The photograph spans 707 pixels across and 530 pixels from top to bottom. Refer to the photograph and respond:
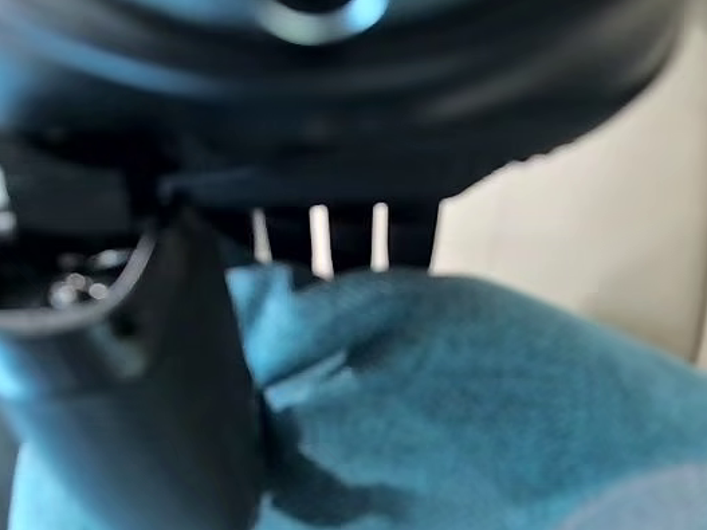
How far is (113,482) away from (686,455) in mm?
145

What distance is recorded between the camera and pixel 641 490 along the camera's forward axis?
0.361ft

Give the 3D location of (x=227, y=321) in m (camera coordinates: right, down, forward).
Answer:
(-0.025, 0.011, 0.079)

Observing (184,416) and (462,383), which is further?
(462,383)

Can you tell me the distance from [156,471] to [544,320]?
0.103 meters

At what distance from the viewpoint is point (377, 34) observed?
0.177 feet

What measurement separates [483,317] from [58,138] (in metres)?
0.100

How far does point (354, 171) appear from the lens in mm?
72

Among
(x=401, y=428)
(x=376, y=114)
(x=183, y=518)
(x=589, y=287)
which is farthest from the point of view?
(x=589, y=287)

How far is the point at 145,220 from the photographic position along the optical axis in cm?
6.3

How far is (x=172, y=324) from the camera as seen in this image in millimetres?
67

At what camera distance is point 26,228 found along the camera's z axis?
72mm

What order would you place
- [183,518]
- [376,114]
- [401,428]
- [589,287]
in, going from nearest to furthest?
1. [376,114]
2. [183,518]
3. [401,428]
4. [589,287]

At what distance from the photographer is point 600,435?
115 mm

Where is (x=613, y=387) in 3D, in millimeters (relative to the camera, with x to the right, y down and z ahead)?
(75, 35, 118)

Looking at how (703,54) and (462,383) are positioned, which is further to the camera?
(703,54)

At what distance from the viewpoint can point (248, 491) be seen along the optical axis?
0.094 m

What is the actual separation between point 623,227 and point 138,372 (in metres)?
0.390

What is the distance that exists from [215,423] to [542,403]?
3.55 inches

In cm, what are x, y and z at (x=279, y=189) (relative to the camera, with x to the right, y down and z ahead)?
(-1.3, -1.3, 7.4)

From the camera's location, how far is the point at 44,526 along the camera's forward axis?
10.8 centimetres

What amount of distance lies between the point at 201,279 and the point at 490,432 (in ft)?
0.298

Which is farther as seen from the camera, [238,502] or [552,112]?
[238,502]
